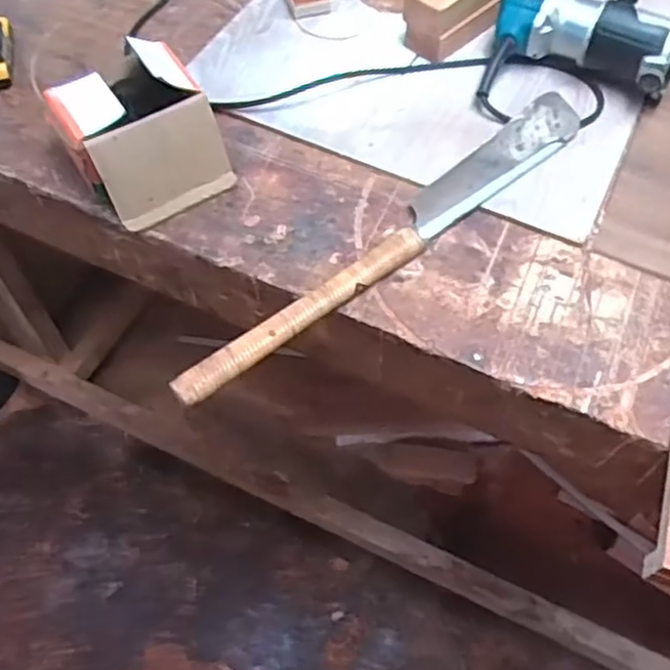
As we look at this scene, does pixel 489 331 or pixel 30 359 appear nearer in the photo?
pixel 489 331

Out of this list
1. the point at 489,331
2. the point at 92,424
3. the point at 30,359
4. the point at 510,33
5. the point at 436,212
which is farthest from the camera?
the point at 92,424

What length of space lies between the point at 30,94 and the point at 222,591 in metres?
0.880

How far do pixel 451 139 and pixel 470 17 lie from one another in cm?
15.9

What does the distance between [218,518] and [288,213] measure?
0.793 m

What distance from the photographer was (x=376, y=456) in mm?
1354

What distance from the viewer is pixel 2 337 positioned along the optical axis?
1220 millimetres

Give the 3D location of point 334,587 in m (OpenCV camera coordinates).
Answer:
(-0.001, 0.463, 1.254)

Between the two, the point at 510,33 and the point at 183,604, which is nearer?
the point at 510,33

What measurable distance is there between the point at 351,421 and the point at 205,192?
0.764 m

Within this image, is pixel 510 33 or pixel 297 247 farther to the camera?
pixel 510 33

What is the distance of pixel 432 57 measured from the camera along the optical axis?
0.784 m

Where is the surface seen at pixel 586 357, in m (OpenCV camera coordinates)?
(0.217, 0.019, 0.591)

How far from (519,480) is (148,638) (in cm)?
74.0

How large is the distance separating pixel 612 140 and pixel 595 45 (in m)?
0.115

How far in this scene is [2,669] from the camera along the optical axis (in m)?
1.174

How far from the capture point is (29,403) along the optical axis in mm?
1398

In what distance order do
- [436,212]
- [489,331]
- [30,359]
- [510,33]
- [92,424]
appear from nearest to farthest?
1. [489,331]
2. [436,212]
3. [510,33]
4. [30,359]
5. [92,424]

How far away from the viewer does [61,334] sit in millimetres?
1221

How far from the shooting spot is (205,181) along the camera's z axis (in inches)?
26.90

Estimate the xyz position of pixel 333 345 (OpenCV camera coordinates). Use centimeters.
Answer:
(-0.1, 1.0, 65.4)

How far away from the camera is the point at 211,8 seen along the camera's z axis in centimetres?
84.9

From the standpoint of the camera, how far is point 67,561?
1.258 metres
